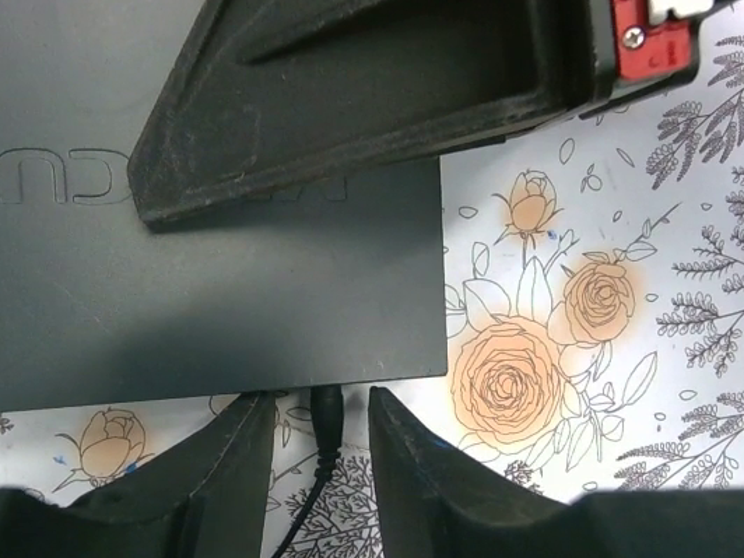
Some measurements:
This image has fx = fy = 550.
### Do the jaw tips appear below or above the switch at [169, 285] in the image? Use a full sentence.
The jaw tips appear below the switch at [169, 285] in the image.

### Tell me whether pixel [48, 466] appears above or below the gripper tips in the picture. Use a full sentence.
In the picture, pixel [48, 466] is below the gripper tips.

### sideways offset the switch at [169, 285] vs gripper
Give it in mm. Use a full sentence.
I need to move sideways to line up with the switch at [169, 285], and the move is 33mm to the left.

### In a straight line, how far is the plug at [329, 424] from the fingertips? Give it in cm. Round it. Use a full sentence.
The gap from the gripper tips to the plug at [329, 424] is around 1cm.

